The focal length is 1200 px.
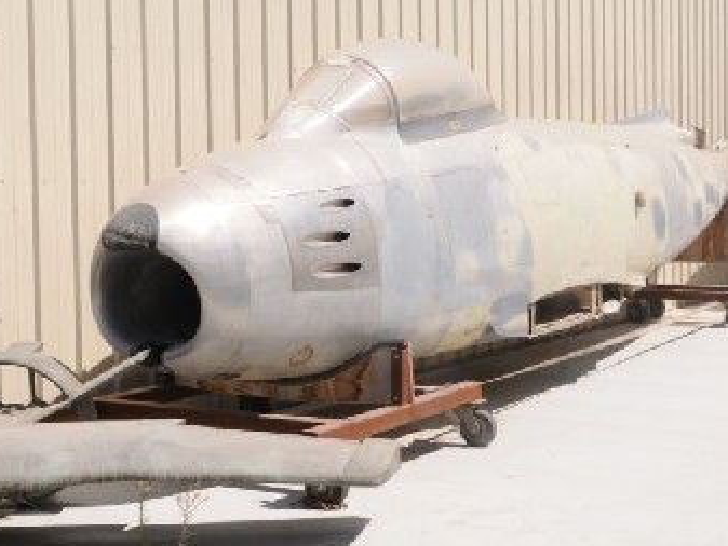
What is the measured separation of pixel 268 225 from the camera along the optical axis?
5624 mm

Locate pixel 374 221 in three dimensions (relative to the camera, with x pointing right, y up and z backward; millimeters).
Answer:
(56, 264, -6081)

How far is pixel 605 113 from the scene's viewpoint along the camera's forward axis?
41.5 ft

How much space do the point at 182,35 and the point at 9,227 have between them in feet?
5.71

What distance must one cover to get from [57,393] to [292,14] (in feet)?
10.3

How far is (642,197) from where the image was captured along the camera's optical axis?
356 inches

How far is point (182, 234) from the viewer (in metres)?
5.33

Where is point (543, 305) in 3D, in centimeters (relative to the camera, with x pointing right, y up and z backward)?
(128, -23, -845)

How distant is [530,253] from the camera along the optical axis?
288 inches

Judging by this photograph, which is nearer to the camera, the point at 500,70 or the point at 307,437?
the point at 307,437

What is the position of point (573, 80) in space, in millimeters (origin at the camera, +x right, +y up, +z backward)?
(2103, 1930, -11872)

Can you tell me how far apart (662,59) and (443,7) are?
17.0 ft

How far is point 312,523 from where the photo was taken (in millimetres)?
5151

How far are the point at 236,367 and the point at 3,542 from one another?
1.35 m

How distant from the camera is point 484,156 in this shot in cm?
707

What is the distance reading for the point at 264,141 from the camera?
6.21 metres

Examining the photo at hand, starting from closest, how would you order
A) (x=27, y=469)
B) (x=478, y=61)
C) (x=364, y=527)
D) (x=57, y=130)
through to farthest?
1. (x=27, y=469)
2. (x=364, y=527)
3. (x=57, y=130)
4. (x=478, y=61)

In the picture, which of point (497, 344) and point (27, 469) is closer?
point (27, 469)

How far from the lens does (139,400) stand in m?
6.52

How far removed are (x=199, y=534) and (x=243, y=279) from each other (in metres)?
1.15

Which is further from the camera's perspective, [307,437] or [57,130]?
[57,130]

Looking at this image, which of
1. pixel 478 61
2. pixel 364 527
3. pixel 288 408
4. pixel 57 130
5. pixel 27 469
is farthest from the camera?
pixel 478 61

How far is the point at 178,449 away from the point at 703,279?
12.5m
